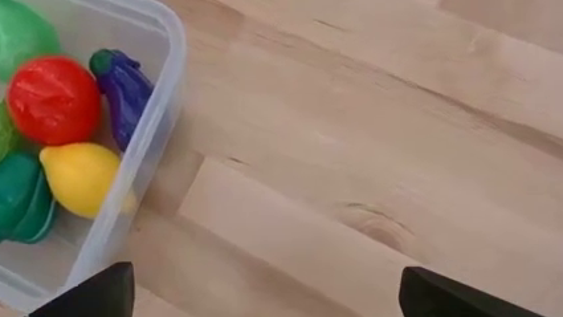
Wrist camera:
Please indicate whether the robot's gripper is to the left or right of the purple eggplant in the image.
right

What camera-frame translation would place the purple eggplant at column 125, row 85 exactly where the yellow toy lemon at column 81, row 165 is (left/right, up/down, forward/back)? In cm, please. Use signs: + is right and up and forward.
(-2.3, -4.8, -0.9)

